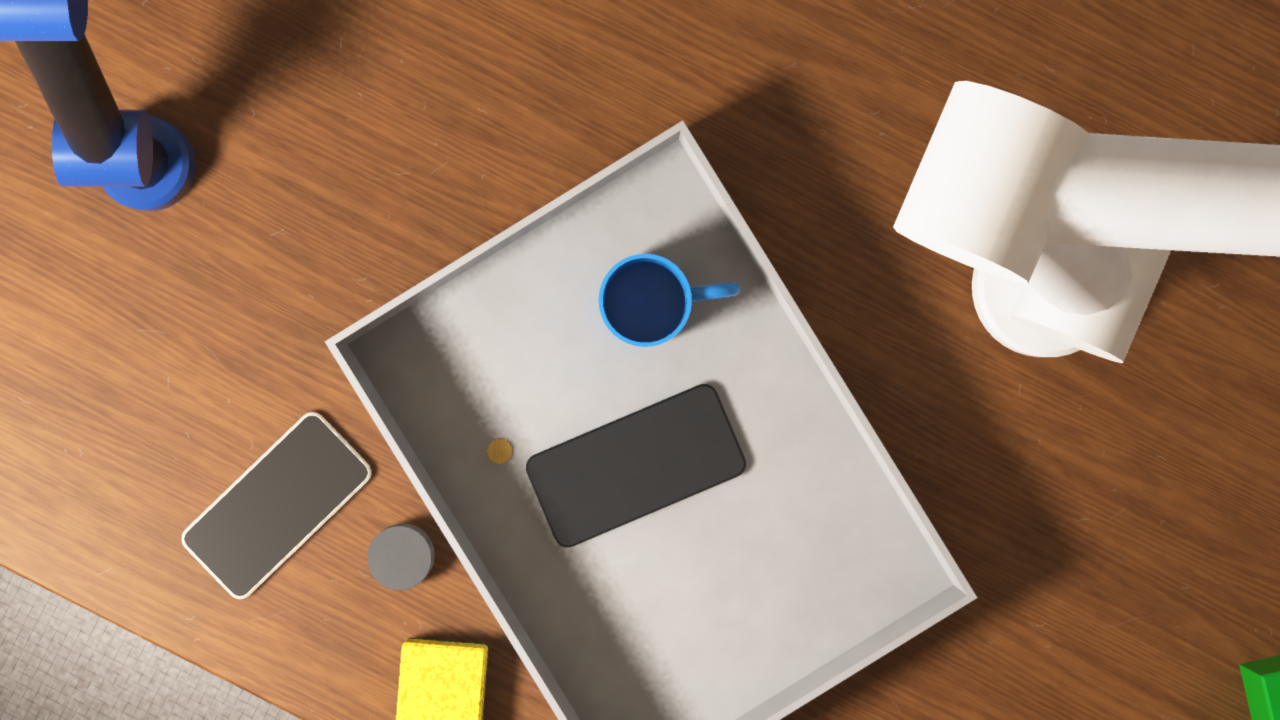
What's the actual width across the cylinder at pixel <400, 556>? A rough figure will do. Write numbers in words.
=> Five centimetres.
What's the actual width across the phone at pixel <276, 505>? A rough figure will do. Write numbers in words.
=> Seven centimetres.
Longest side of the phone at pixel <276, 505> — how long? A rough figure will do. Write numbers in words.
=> Fourteen centimetres.
